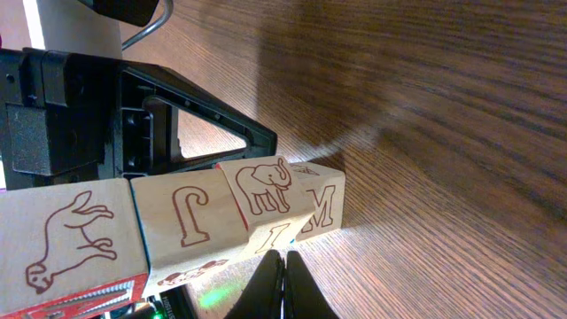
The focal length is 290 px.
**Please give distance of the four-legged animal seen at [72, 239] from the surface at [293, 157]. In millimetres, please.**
116

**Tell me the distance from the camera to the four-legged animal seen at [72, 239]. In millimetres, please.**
71

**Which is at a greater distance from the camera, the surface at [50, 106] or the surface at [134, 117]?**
surface at [134, 117]

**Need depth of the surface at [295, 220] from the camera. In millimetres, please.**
109

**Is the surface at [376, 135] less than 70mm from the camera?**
No

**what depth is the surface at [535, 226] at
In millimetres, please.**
82

